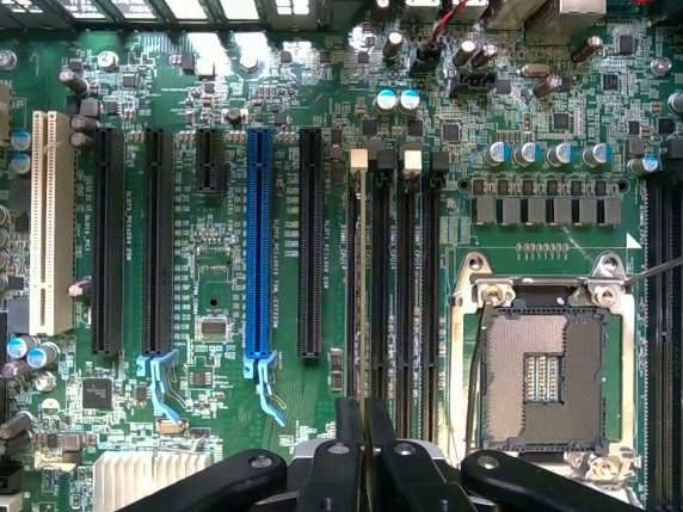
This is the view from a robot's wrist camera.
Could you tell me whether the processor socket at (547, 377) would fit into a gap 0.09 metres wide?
Yes
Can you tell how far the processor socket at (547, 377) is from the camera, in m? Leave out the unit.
0.192
